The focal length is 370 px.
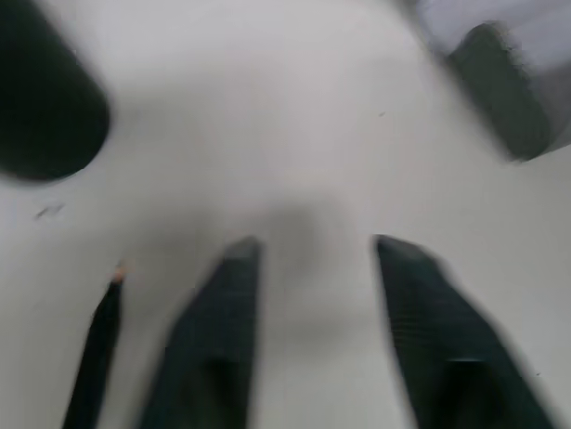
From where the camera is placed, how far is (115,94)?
17.2cm

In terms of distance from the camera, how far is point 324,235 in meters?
0.13

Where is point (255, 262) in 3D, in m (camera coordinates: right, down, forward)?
(-0.007, 0.011, 0.083)

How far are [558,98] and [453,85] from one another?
0.05 meters

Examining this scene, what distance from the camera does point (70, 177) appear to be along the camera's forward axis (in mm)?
159

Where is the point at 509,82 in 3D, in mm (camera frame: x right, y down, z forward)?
(82, -48, 132)

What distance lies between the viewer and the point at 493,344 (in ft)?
0.21

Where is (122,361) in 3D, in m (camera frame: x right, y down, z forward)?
(-0.059, 0.053, 0.131)

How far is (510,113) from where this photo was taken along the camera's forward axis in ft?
0.45

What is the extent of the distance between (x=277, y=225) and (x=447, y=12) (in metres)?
0.13

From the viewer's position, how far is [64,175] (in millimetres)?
159

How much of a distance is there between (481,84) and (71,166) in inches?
6.87

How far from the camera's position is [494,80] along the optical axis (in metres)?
0.14

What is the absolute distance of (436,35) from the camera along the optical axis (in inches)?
6.67

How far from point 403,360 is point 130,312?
0.331 ft

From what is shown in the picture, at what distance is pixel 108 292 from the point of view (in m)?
0.14

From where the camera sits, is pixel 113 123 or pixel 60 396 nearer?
pixel 60 396

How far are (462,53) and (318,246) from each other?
10.1 centimetres

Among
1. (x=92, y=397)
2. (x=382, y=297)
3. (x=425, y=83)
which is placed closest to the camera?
(x=382, y=297)

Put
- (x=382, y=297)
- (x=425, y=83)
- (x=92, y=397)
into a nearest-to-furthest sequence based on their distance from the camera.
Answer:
(x=382, y=297) → (x=92, y=397) → (x=425, y=83)

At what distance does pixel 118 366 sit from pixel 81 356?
0.048 ft

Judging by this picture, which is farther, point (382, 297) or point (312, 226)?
point (312, 226)
